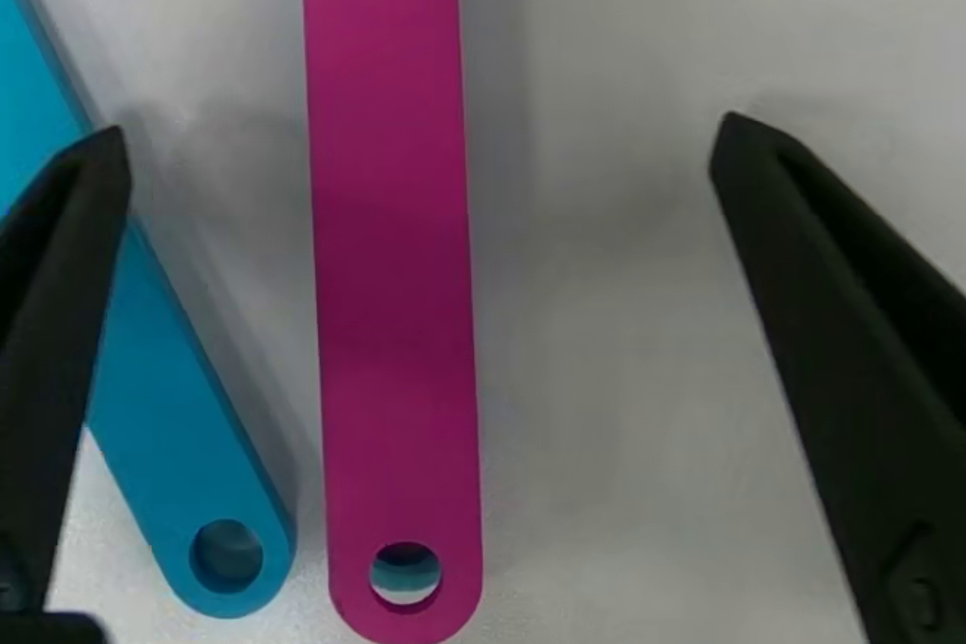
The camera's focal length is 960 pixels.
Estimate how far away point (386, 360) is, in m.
0.120
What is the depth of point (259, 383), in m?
0.133
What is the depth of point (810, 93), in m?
0.129
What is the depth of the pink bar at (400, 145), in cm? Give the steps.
Physical size ≈ 1.9 cm
Endpoints: (311, 150), (464, 143)
Apparent size = √((464 - 311)² + (150 - 143)²) = 153 px
Distance = focal length × physical size / apparent size = 960 × 1.9 / 153 = 11.9 cm
